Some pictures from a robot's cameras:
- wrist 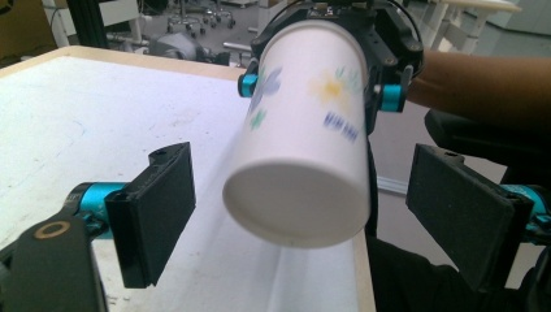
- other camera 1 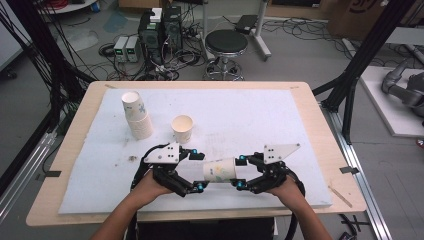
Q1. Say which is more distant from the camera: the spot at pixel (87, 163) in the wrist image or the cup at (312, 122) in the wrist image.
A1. The spot at pixel (87, 163) in the wrist image.

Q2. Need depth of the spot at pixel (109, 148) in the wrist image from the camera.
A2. 30.5 cm.

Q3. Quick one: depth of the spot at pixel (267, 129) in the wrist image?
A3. 10.2 cm.

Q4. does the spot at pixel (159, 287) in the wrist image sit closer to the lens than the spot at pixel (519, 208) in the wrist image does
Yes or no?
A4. No.

